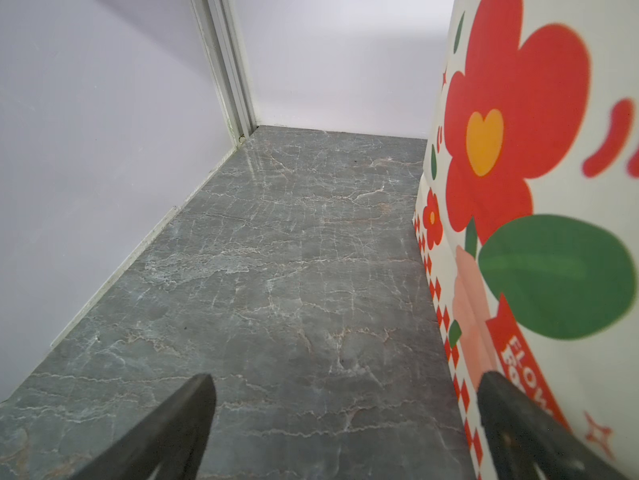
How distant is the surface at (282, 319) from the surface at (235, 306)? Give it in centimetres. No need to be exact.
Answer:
I'd say 4 cm.
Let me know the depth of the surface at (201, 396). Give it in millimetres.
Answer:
Estimated at 96 mm.
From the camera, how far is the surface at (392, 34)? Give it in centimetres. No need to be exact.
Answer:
Maybe 34 cm.
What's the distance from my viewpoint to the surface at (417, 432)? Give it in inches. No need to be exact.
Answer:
I'd say 6 in.
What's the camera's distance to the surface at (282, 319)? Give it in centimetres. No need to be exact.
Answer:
About 21 cm from the camera.
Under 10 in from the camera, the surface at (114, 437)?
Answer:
Yep.
